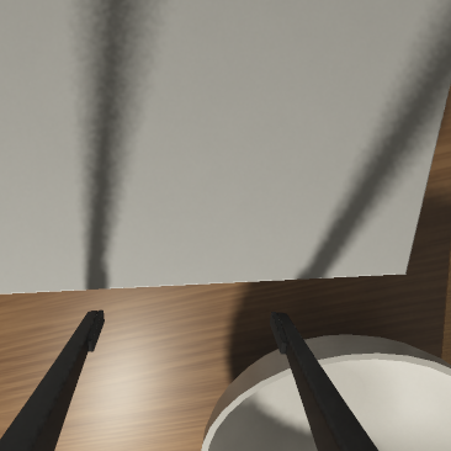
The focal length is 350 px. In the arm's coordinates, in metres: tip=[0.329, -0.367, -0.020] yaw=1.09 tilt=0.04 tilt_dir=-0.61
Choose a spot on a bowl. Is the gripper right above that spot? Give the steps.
Bowl: at (387, 402)
Where the gripper would land: (187, 277)
Error right in the picture ~ 0.108 m
Error up in the picture ~ -0.073 m
Picture right, in the arm's axes = (cos(yaw), sin(yaw)) = (cos(1.09), sin(1.09)) = (0.462, 0.887)
Picture up, in the arm's axes = (-sin(yaw), cos(yaw)) = (-0.887, 0.462)
Move = error right * picture right + error up * picture up = 0.108 * (0.462, 0.887) + (-0.073) * (-0.887, 0.462) = (0.115, 0.062) m
New position = tip + move = (0.329, -0.367) + (0.115, 0.062) = (0.444, -0.305) m
Length of the move = sqrt(0.115**2 + 0.062**2) = 0.131 m
Lined up (within 0.02 m)? 0.131 >= 0.02, so no
